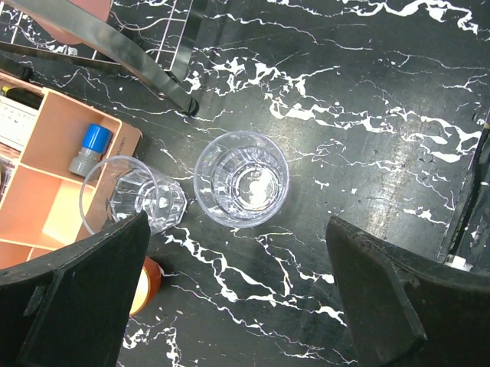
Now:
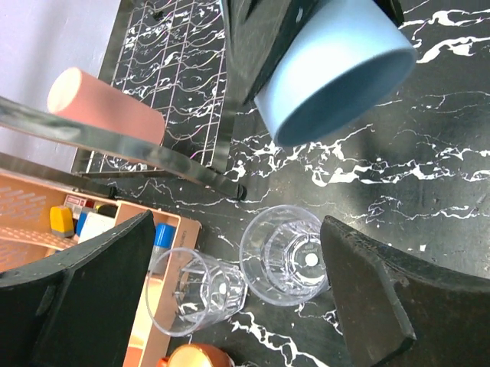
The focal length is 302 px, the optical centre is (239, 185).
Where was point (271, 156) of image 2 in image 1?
[231, 74]
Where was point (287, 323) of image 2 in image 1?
[221, 240]
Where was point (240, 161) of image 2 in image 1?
[195, 72]
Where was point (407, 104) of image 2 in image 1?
[375, 55]
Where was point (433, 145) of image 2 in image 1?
[386, 101]
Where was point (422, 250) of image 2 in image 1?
[353, 193]
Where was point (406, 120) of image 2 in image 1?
[370, 71]
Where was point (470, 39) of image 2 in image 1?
[446, 4]
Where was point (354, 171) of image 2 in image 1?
[312, 110]
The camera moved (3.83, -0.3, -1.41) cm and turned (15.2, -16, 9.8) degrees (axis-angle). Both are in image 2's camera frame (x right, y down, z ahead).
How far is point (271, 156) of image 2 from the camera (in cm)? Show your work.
In image 1: (231, 74)
Lens distortion: small
Without the rotation = (231, 74) rotated by (-15.2, 16, -9.8) degrees = (303, 153)
Disparity in x = 303 - 271 = 32 px
Pixels from centre = 303 - 239 = 64 px
Depth = (focal length × move right - pixels from centre × move ahead) / disparity = (302 × 3.83 - 64 × (-1.41)) / 32 = (1156.66 - (-90.24)) / 32 = 1246.9 / 32 = 39.0 cm
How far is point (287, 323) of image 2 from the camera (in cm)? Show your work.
In image 1: (221, 240)
Lens distortion: small
Without the rotation = (221, 240) rotated by (-15.2, 16, -9.8) degrees = (327, 327)
Disparity in x = 327 - 287 = 40 px
Pixels from centre = 327 - 239 = 88 px
Depth = (focal length × move right - pixels from centre × move ahead) / disparity = (302 × 3.83 - 88 × (-1.41)) / 40 = (1156.66 - (-124.08)) / 40 = 1280.74 / 40 = 32.0 cm
